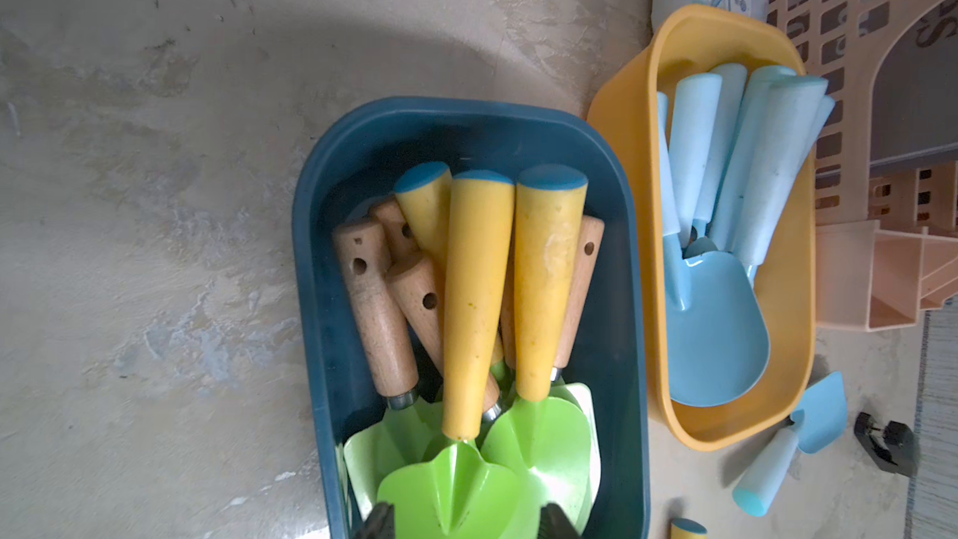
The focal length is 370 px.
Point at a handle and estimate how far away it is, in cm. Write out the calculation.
Pixel: (361, 249)
Edge pixels: (355, 223), (396, 397)
Span in pixels = √((396 − 355)² + (397 − 223)²) = 179 px
True span ≈ 8.3 cm
Distance from the camera = focal length × true span ÷ span in pixels = 370 × 8.3 ÷ 179 = 17.2 cm
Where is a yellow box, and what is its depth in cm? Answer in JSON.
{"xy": [702, 38], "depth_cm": 21.7}
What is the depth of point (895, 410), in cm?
49.1
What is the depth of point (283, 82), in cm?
18.0
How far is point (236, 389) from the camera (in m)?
0.179
